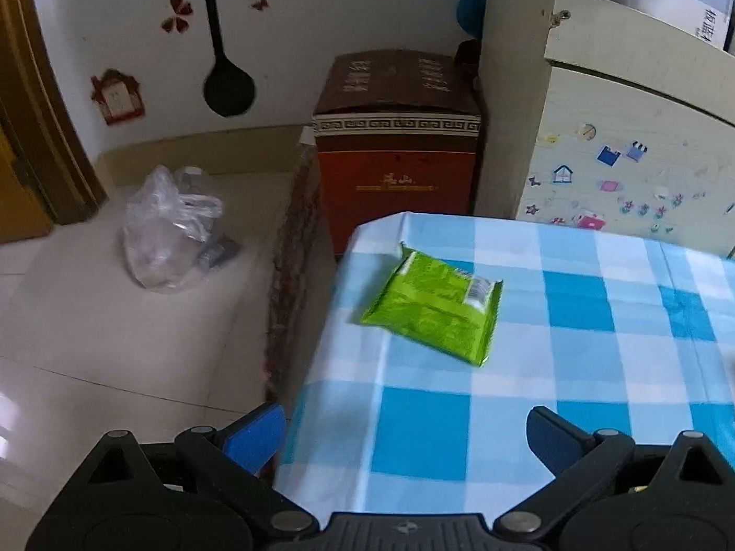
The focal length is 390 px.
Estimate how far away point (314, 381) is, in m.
0.24
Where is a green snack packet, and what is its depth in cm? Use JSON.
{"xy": [437, 307], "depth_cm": 25.1}
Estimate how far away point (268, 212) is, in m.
0.73
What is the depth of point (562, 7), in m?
0.17
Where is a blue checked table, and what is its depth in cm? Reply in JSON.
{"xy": [601, 356], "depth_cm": 24.3}
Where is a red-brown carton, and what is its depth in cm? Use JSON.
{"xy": [398, 142], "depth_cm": 44.4}
